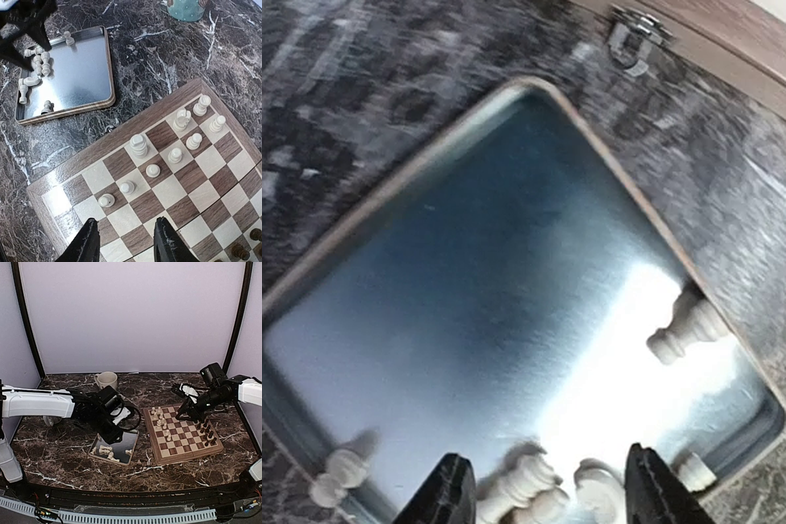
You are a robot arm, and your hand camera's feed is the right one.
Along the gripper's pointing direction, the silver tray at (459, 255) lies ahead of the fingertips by 79 millimeters.
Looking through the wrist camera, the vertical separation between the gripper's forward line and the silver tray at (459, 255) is 14 millimeters up.
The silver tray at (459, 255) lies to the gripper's left.
